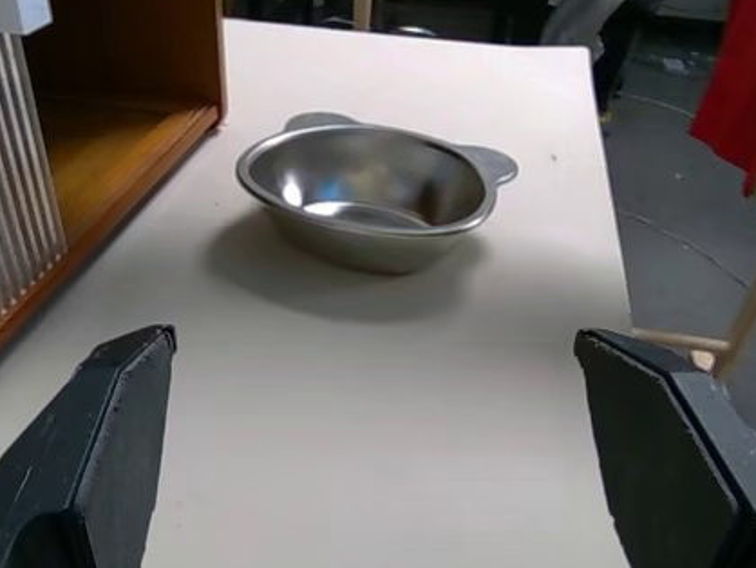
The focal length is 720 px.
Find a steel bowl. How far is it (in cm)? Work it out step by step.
Pixel: (380, 199)
Opposite edges: (236, 167), (482, 222)
Apparent span = √((482 - 236)² + (222 - 167)²) = 252 px
Physical span ≈ 13.8 cm
Depth = focal length × physical span / apparent span = 720 × 13.8 / 252 = 39.4 cm
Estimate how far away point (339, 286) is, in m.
0.369
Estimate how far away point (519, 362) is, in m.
0.324
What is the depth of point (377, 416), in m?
0.294
